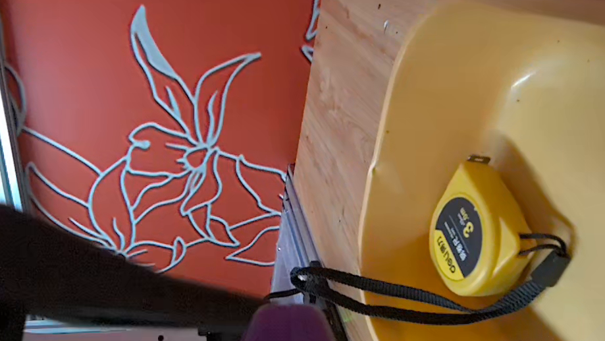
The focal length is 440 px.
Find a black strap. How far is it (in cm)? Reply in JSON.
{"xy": [545, 273], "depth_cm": 19.7}
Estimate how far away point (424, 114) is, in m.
0.233
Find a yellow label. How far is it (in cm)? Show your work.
Position in the image: (444, 256)
Edges: (433, 233), (454, 279)
Size in the image = √((454 − 433)² + (279 − 233)²) = 51 px
Physical size ≈ 2.8 cm
Distance from the camera = focal length × physical size ÷ size in the image = 440 × 2.8 ÷ 51 = 24.2 cm
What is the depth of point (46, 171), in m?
0.663
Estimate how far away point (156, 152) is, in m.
0.682
